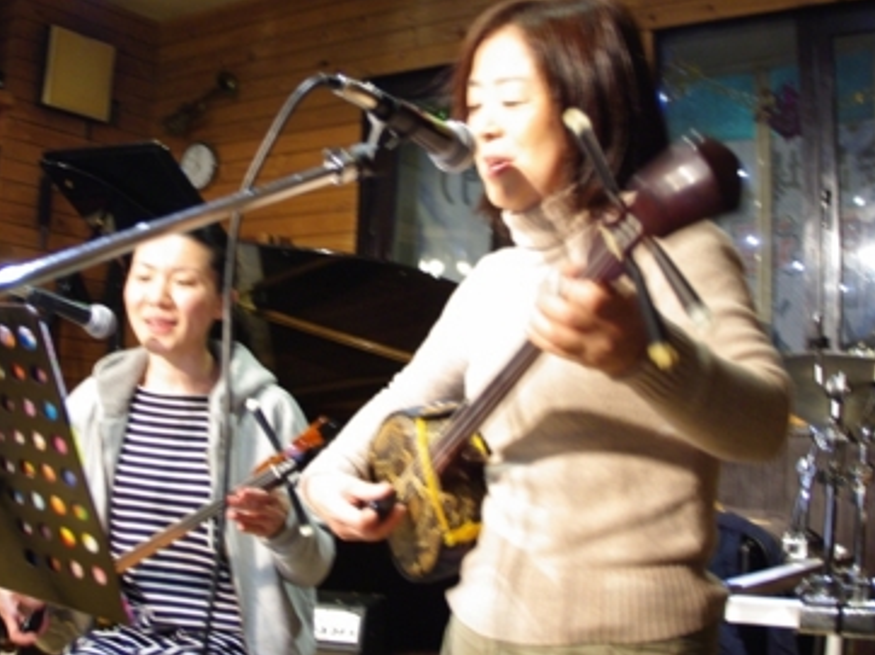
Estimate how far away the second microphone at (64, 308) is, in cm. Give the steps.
Opposite edges: (25, 288), (112, 334)
Actual size parallel to the image plane ≈ 15.5 cm
Apparent size = sqrt((112 - 25)^2 + (334 - 288)^2) = 98 px
Focal length ≈ 1140 px
Depth = focal length * actual size / apparent size = 1140 * 15.5 / 98 = 180.3 cm
